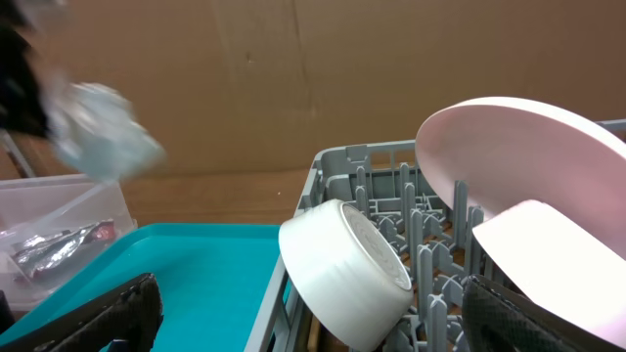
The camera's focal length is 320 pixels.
point x=383, y=90 distance from viewpoint:
551 millimetres
depth at point x=156, y=137:
700 millimetres
camera-to-point x=558, y=34 distance:
461 millimetres
distance camera to point x=250, y=303:
340 millimetres
point x=156, y=137 to point x=517, y=111 dist:
683 millimetres
point x=517, y=111 z distance from camera:
224 millimetres
point x=283, y=162 camera depth:
658 millimetres
point-to-point distance point x=383, y=90–point x=308, y=131:
159 millimetres
